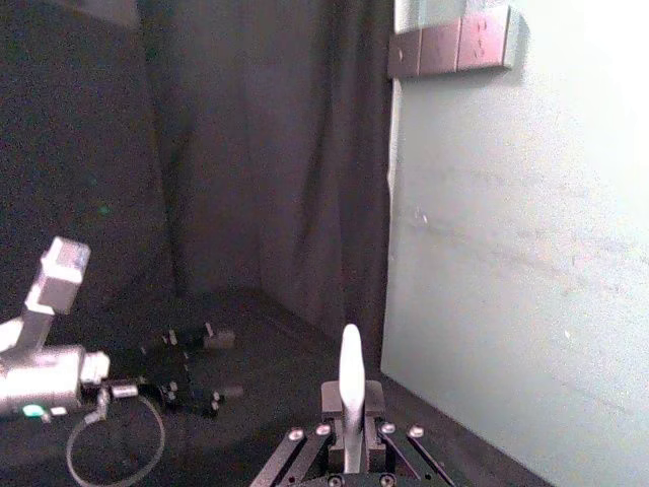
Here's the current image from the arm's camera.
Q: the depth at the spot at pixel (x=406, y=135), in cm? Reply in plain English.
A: From the viewpoint of this photo, the spot at pixel (x=406, y=135) is 90.2 centimeters away.
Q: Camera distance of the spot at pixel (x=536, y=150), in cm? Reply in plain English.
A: The distance between the lens and the spot at pixel (x=536, y=150) is 68.1 centimeters.
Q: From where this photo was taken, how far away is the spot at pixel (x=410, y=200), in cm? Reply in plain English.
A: The spot at pixel (x=410, y=200) appears at a camera distance of 91.9 centimeters.
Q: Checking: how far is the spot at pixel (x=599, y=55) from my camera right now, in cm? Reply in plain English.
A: The camera is separated from the spot at pixel (x=599, y=55) by 59.0 centimeters.
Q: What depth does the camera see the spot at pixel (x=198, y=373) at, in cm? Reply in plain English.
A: From the viewpoint of this photo, the spot at pixel (x=198, y=373) is 61.0 centimeters away.
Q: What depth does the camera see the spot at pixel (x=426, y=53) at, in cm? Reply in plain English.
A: The camera depth at the spot at pixel (x=426, y=53) is 78.1 centimeters.
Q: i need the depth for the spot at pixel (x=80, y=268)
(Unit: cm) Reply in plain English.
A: Seen from the camera, the spot at pixel (x=80, y=268) lies at a depth of 30.9 centimeters.
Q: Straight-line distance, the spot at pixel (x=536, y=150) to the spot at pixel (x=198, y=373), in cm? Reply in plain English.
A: Going straight from the spot at pixel (x=536, y=150) to the spot at pixel (x=198, y=373) covers 66.8 centimeters.
